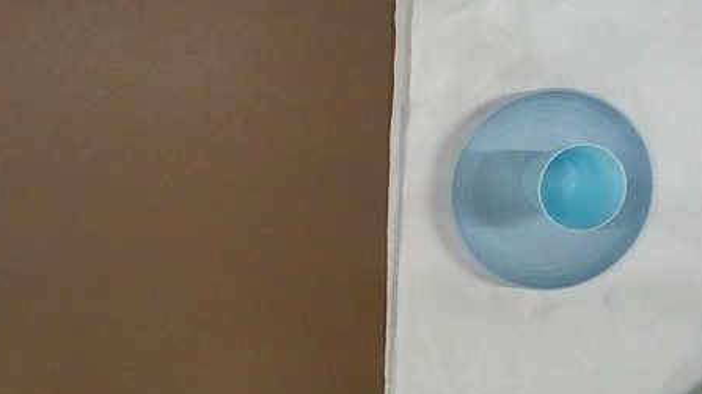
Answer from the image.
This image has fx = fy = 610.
<question>When adding a border on one side to centre the cup, which side is left without a border, left or right?
(A) right
(B) left</question>
<answer>(B)</answer>
<question>If the plate at 515,242 were laid flat and centered on top of the cup, would it overhang the edges?
(A) yes
(B) no</question>
<answer>(A)</answer>
